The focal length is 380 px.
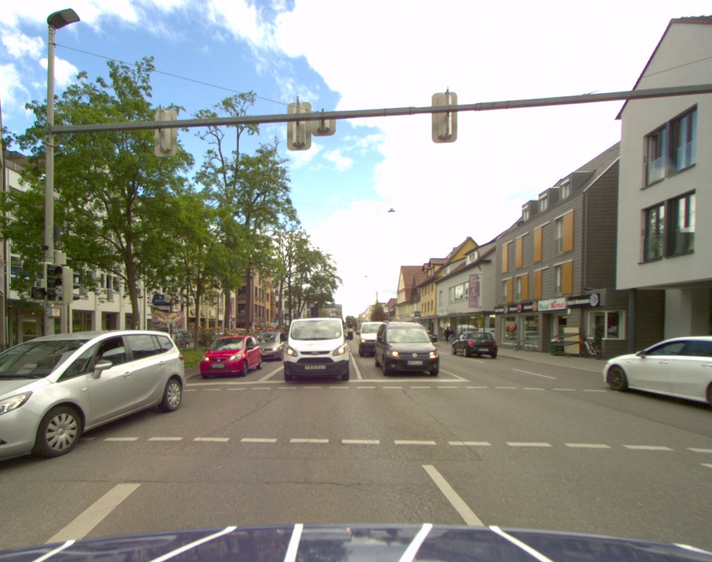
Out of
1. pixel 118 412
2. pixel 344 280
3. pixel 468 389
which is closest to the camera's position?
pixel 118 412

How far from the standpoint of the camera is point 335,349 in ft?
37.9

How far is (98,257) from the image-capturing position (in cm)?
1224

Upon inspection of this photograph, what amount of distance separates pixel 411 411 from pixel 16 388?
6747 millimetres

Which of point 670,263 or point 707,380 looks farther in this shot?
point 670,263

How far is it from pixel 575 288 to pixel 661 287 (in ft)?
18.9

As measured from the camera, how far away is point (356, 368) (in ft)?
54.0

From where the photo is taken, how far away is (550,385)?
12.3m

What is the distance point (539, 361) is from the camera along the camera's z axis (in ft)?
70.5

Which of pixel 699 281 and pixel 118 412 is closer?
pixel 118 412

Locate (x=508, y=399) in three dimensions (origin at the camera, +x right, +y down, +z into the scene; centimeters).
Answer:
(353, 287, 940)

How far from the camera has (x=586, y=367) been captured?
18.7 m

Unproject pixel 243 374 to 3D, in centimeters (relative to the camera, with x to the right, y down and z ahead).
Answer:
(-398, 324, 1254)

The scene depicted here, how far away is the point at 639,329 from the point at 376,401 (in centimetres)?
1619

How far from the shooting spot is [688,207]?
1723 cm

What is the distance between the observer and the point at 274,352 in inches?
749

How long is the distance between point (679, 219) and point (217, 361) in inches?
739

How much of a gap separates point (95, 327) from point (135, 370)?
83.3 feet

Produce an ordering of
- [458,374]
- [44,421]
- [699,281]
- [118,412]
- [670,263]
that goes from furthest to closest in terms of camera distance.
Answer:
[670,263]
[699,281]
[458,374]
[118,412]
[44,421]

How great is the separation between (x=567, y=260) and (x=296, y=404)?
21.2m

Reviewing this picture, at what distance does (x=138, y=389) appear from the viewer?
5.71 metres

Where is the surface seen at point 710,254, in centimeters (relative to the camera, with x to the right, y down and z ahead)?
(1225, -72, 1583)

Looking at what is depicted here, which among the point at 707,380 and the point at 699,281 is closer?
the point at 707,380
